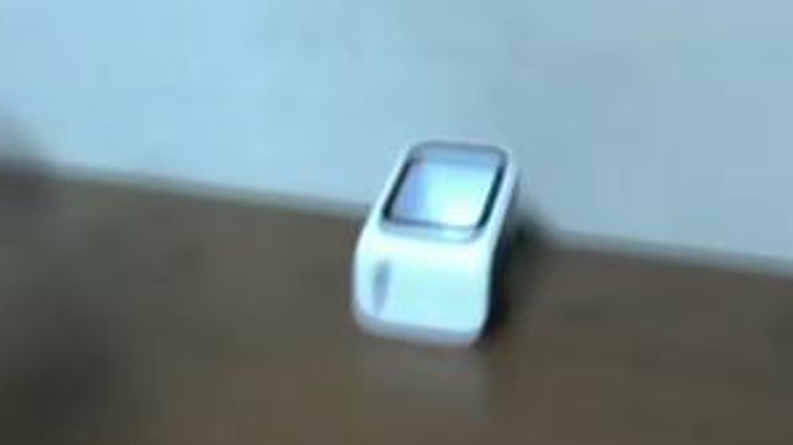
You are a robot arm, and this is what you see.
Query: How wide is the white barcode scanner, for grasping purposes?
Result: It's about 9.0 cm across.
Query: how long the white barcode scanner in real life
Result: Maybe 13.6 cm.
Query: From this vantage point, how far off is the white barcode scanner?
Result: It's about 54.9 cm away.
